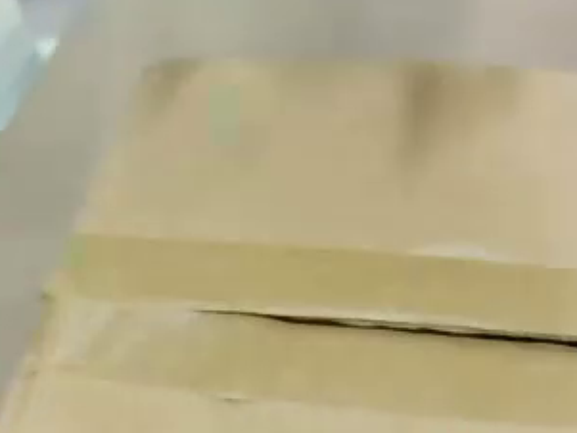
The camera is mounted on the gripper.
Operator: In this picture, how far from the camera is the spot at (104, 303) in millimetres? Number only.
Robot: 182
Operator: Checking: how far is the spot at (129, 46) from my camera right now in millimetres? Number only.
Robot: 483
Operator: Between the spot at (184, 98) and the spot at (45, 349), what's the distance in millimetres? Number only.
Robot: 114
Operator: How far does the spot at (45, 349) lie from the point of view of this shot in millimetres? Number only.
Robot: 172
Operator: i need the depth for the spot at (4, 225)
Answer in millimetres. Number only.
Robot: 369
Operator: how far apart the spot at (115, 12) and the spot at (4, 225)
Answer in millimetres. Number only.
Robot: 225
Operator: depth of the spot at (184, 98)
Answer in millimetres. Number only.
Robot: 251
